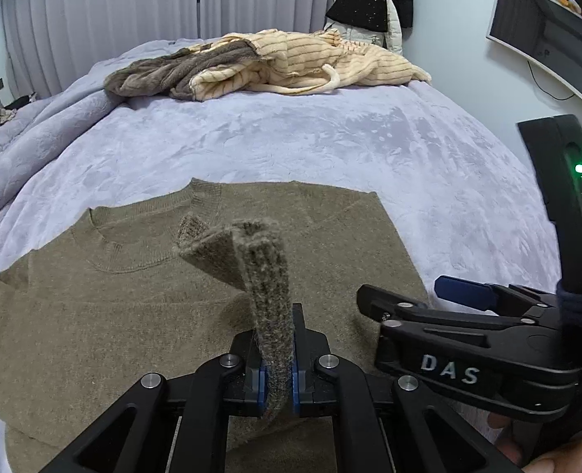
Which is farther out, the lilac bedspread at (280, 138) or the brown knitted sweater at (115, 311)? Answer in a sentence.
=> The lilac bedspread, it's more distant.
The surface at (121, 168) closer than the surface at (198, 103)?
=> Yep.
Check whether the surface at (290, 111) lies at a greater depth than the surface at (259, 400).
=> Yep.
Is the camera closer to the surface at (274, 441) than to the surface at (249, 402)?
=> Nope.
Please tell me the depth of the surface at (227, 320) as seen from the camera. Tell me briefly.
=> Approximately 17.1 centimetres.
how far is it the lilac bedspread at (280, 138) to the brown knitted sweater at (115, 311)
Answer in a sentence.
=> It's about 27.5 centimetres.
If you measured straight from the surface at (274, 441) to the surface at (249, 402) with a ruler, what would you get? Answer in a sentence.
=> I get 10.2 centimetres.
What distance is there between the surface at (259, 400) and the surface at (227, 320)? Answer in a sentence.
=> The distance is about 11.6 centimetres.
